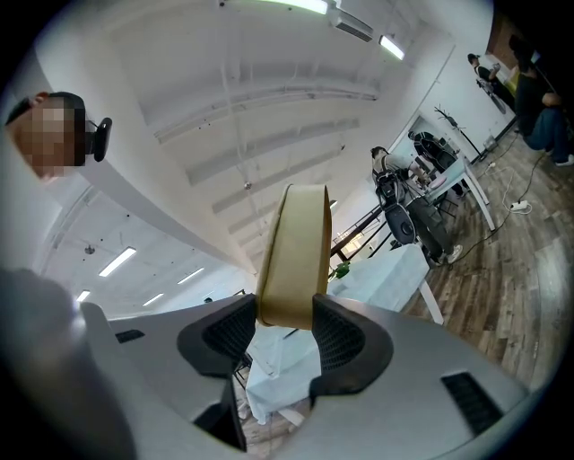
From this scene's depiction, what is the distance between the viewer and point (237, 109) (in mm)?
1657

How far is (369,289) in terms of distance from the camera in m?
0.638

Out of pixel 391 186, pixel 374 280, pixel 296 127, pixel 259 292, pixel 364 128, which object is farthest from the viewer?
pixel 364 128

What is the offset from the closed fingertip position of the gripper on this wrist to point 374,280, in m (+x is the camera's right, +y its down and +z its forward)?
(0.527, 0.264, 0.581)

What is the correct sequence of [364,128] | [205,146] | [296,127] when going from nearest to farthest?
[205,146] → [296,127] → [364,128]

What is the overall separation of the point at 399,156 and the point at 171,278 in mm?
7590

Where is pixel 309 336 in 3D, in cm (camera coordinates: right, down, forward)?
(12.7, 58.5, 60.5)

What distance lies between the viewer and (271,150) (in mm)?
2975

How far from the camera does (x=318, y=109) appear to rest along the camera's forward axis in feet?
8.907

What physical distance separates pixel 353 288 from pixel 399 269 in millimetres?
307

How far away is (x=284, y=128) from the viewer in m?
2.776

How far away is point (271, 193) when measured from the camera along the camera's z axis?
15.660 feet

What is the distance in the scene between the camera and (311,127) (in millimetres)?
3156

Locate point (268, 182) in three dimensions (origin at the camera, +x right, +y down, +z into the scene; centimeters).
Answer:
(-54.9, -138.0, 410.4)

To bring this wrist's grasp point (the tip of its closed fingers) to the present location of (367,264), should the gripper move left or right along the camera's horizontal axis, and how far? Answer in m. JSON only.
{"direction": "right", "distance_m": 0.674}

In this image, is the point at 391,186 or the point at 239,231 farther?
the point at 239,231

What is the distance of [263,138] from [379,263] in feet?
10.260

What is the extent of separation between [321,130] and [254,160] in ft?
7.276

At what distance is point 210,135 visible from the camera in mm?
1929

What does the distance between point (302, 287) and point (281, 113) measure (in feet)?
10.920

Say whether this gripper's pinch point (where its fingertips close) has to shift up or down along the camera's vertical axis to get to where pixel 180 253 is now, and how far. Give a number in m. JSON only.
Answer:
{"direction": "down", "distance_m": 0.938}

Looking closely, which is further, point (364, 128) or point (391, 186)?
point (364, 128)

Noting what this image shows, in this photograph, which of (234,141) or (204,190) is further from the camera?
(204,190)

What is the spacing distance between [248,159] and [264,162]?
60.3 cm

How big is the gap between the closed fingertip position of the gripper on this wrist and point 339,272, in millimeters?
932

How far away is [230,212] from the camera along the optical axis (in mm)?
4228

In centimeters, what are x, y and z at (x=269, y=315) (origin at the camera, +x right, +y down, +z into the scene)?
(-1.3, 6.7, 9.2)
